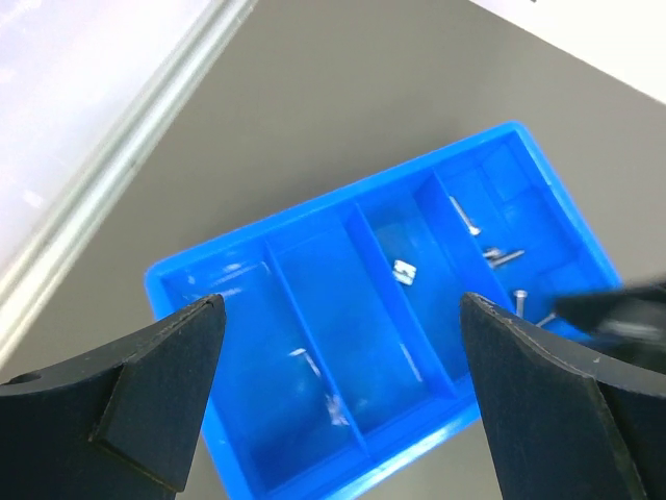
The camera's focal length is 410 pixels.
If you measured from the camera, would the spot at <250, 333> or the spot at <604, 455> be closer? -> the spot at <604, 455>
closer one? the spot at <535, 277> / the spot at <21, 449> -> the spot at <21, 449>
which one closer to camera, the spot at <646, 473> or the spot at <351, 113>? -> the spot at <646, 473>
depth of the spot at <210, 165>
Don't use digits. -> sixteen inches
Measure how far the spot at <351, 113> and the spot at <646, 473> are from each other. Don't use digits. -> seventeen inches
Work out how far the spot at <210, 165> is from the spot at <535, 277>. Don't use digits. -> fourteen inches
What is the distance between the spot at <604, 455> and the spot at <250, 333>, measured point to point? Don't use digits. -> thirteen inches
